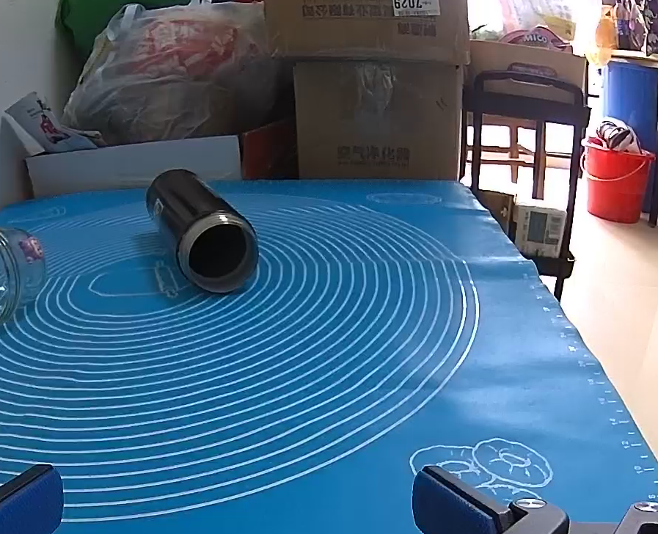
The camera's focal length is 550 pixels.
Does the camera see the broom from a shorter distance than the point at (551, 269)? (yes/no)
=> Not in the image.
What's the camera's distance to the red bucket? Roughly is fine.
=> 203 cm.
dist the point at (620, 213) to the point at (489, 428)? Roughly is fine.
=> 218 cm.
